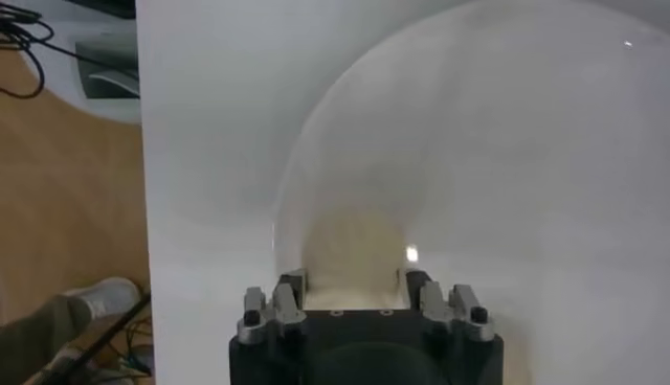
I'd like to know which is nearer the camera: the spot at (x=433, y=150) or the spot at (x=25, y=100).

The spot at (x=433, y=150)

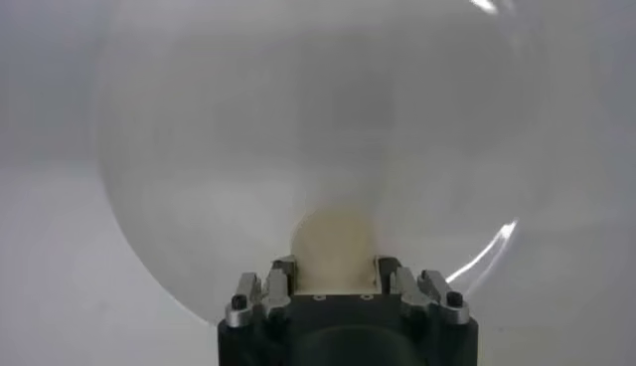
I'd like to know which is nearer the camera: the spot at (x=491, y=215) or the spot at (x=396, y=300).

The spot at (x=396, y=300)

